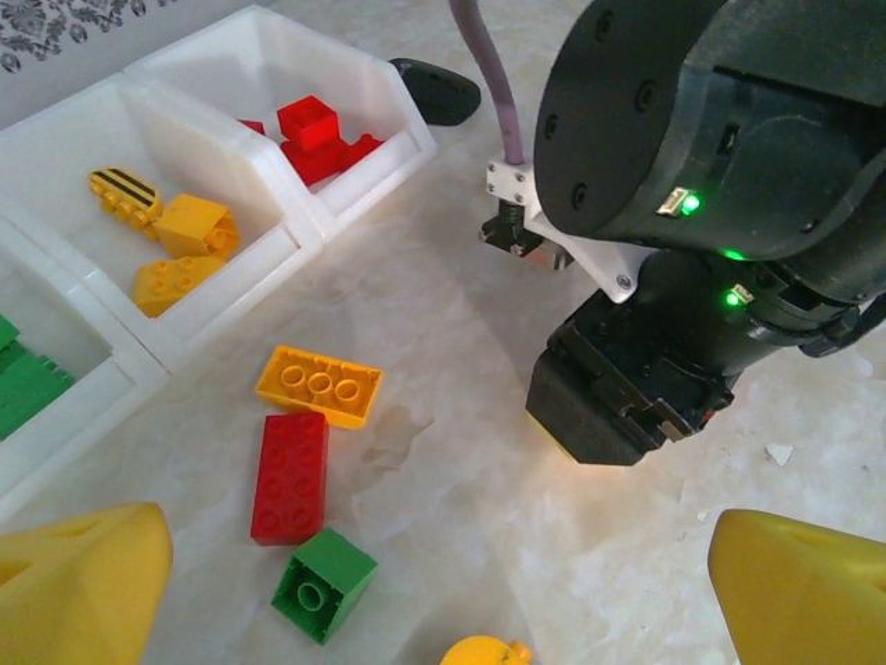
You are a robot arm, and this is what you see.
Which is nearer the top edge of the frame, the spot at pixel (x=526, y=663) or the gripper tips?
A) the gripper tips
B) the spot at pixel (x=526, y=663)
A
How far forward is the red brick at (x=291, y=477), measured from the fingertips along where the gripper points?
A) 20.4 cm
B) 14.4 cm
B
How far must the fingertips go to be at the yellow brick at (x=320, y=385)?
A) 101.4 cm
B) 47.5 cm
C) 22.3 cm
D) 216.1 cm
C
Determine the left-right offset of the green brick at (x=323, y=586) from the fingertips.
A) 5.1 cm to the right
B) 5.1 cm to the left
B
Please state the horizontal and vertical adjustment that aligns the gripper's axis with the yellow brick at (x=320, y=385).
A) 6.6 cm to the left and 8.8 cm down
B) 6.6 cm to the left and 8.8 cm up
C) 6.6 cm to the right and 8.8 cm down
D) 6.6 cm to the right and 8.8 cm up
A
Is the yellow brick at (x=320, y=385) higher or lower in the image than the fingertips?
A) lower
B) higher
B
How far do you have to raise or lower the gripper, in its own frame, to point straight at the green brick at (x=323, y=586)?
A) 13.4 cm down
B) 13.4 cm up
A
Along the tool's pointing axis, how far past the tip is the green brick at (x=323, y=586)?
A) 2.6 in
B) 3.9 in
B
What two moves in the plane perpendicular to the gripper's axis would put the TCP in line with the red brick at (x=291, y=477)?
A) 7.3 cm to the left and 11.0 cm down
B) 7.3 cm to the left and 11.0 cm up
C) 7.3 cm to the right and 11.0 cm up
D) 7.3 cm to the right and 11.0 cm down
A
